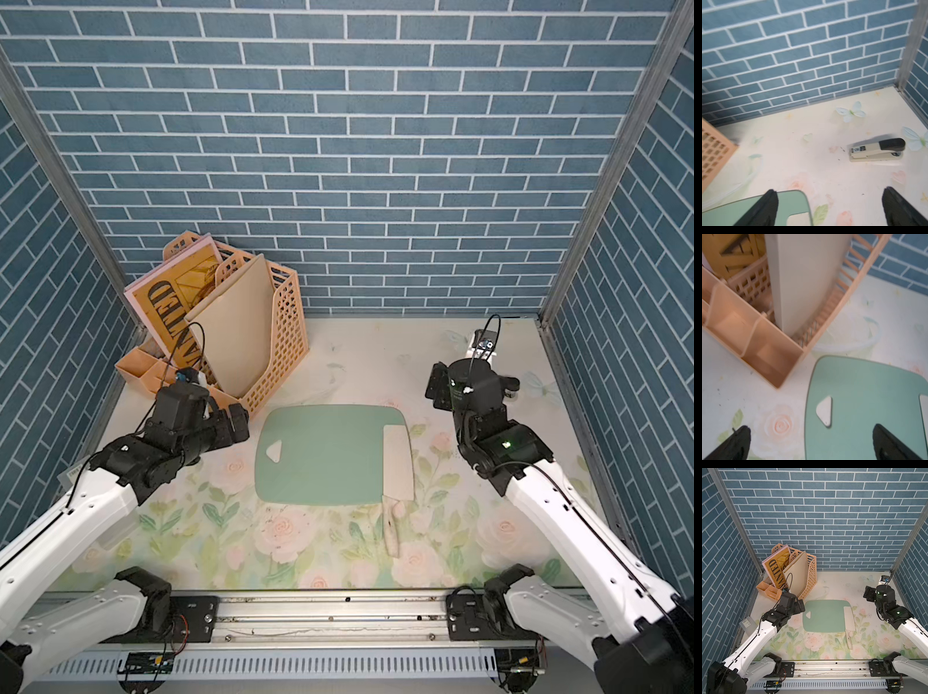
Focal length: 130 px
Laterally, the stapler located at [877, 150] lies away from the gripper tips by 136 millimetres right.
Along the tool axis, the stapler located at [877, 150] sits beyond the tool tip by 218 millimetres.
